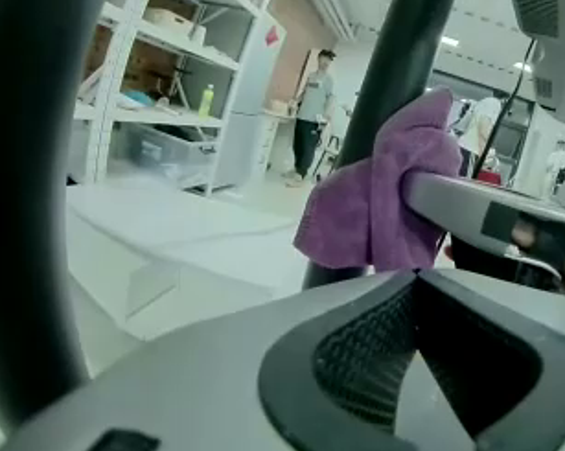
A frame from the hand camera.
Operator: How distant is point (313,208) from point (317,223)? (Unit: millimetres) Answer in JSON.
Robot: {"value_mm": 10}
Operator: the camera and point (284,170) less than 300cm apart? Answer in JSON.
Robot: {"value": false}
